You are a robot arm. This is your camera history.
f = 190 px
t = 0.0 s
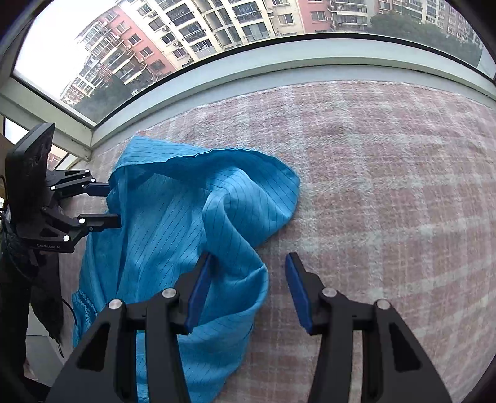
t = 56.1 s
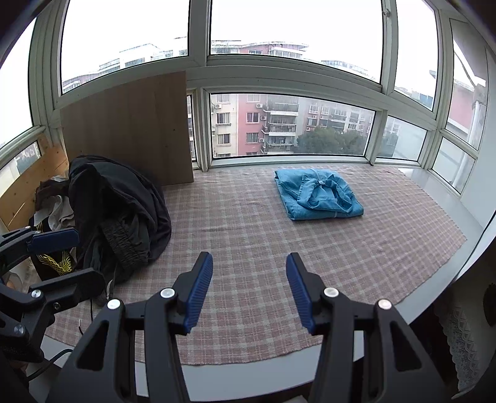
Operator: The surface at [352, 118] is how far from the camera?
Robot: 74.1 centimetres
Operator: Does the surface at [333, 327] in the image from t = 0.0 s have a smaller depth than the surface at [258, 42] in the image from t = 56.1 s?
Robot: yes
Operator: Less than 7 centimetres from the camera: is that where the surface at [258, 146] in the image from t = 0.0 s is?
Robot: no
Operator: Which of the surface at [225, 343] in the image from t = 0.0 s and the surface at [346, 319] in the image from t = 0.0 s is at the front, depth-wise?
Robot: the surface at [346, 319] in the image from t = 0.0 s
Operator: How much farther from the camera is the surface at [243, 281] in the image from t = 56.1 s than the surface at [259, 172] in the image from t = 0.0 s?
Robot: 23.8 centimetres
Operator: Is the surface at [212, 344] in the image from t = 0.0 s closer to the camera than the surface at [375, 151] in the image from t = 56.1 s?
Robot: yes
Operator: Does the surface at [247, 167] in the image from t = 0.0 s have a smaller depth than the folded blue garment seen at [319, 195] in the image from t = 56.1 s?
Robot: yes
